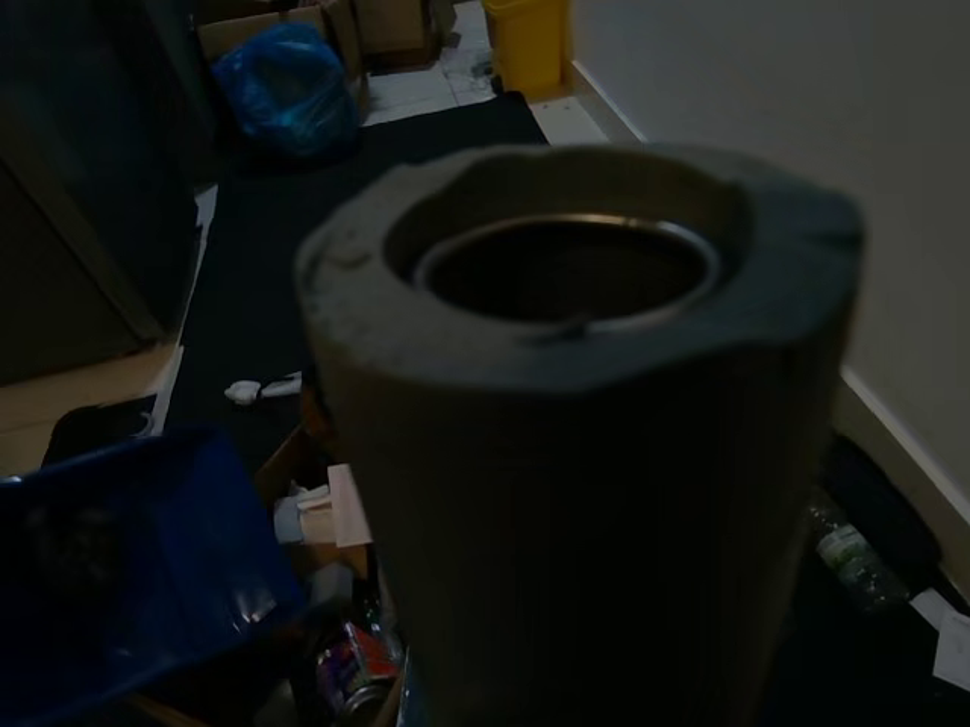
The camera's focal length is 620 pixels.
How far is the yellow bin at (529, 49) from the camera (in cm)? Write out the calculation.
Physical size: about 17.1 cm
Edge pixels: (494, 49), (564, 49)
Apparent size = 564 - 494 = 70 px
Depth = focal length * physical size / apparent size = 620 * 17.1 / 70 = 151.5 cm
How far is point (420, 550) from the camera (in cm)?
6.6
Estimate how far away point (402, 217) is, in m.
0.075
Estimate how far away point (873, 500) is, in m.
0.672
